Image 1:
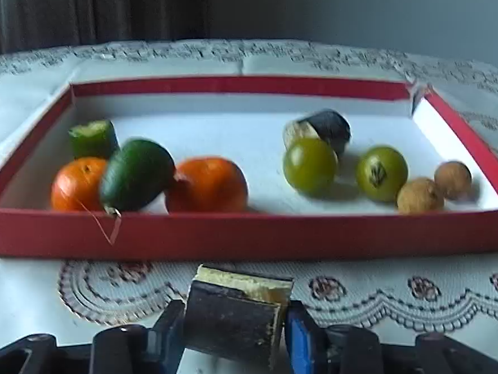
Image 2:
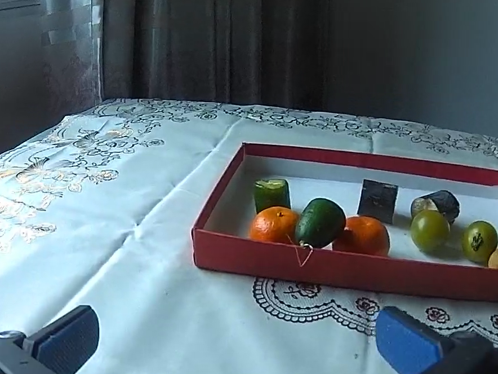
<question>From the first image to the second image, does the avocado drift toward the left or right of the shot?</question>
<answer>Right.</answer>
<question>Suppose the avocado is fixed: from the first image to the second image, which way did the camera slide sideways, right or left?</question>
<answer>Left.</answer>
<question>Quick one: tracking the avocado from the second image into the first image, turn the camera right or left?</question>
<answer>Left.</answer>
